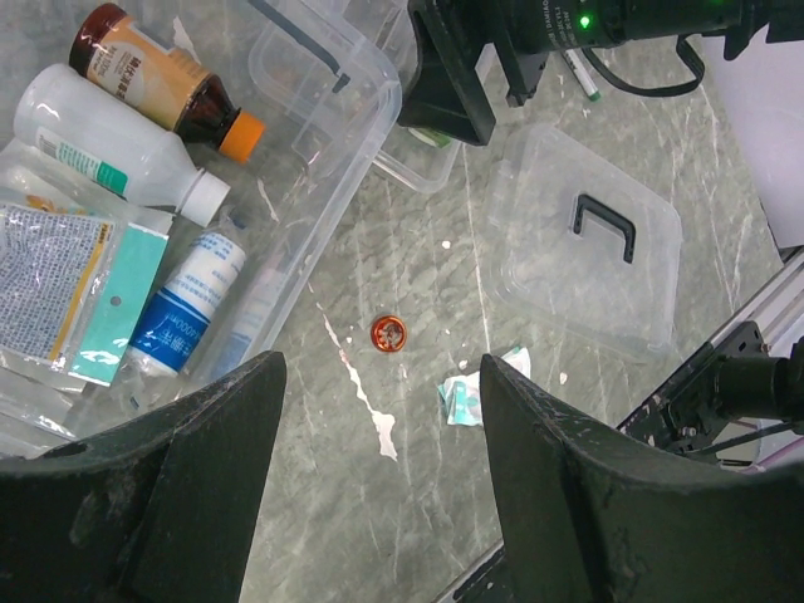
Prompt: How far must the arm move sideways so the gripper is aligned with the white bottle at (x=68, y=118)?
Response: My estimate is 16.6 centimeters left.

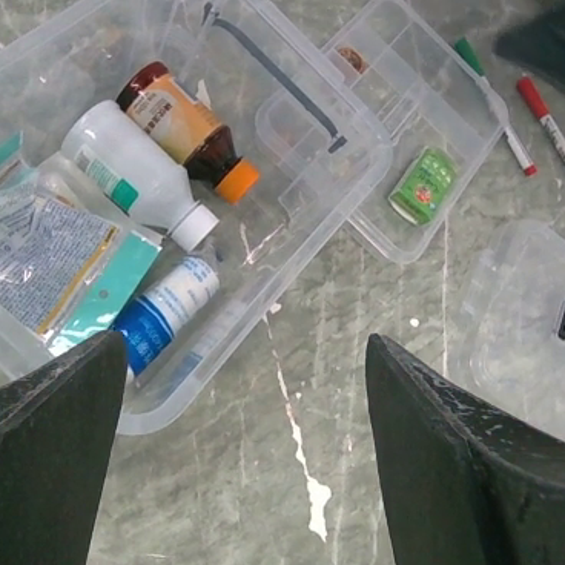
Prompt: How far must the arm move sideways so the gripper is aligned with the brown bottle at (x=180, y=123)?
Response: My estimate is 5.9 centimeters left.

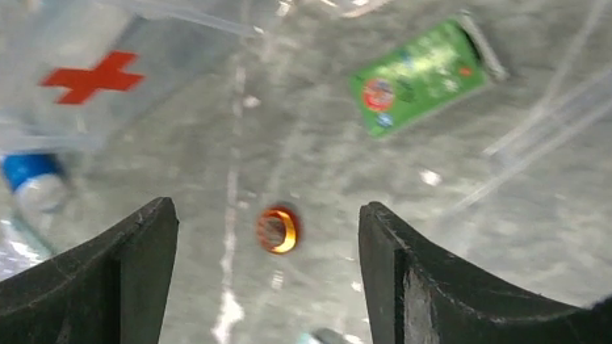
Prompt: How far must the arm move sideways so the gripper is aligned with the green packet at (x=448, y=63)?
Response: My estimate is 7.1 centimeters right.

